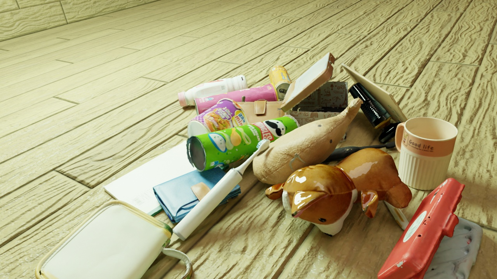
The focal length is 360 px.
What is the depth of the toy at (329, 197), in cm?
55.8
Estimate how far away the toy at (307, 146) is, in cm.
62.5
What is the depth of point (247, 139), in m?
0.678
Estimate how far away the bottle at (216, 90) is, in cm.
101.4
